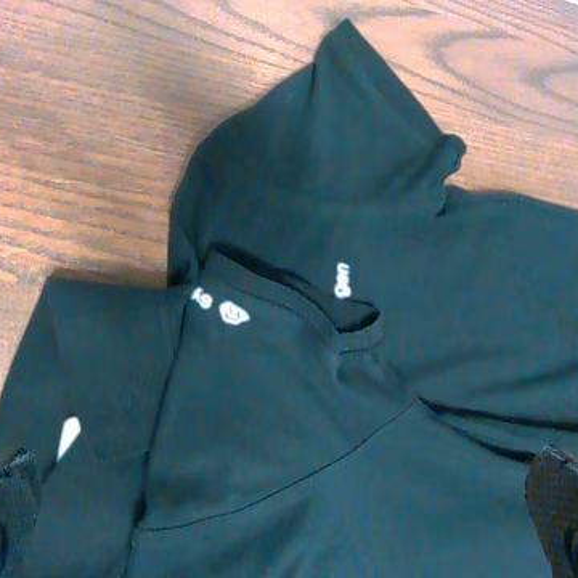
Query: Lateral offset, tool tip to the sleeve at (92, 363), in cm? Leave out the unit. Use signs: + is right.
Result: -11.4
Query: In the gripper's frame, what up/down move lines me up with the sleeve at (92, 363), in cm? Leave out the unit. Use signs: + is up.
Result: -10.1
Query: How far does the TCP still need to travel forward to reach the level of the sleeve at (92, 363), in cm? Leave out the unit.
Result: 18.4
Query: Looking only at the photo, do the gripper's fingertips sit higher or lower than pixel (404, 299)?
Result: lower
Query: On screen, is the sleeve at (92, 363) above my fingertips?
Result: yes
